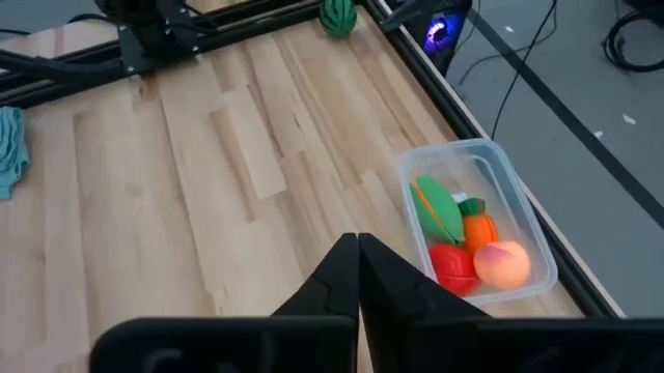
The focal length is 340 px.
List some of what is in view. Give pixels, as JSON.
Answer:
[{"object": "clear box", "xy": [472, 224]}]

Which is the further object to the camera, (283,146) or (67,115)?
(67,115)

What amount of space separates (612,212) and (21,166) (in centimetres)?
175.1

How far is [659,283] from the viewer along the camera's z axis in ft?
3.914

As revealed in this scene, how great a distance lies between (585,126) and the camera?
1.462m

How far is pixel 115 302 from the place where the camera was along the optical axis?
0.402 meters

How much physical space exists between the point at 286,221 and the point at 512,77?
159.4 cm

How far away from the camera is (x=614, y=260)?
1227mm

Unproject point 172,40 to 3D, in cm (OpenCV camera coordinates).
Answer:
(-25.8, -24.5, 55.2)

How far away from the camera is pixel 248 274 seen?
0.412 metres

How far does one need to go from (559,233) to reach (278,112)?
41.9cm

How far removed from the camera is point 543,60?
1639mm

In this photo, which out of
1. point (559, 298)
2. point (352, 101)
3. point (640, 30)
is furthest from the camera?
point (640, 30)

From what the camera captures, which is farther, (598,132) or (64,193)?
(598,132)

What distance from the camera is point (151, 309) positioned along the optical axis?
0.397 m

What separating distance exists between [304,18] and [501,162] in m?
0.439

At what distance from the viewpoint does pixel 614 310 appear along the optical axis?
371mm

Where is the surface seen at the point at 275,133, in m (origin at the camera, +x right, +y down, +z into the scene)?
(-0.080, -0.084, 0.505)
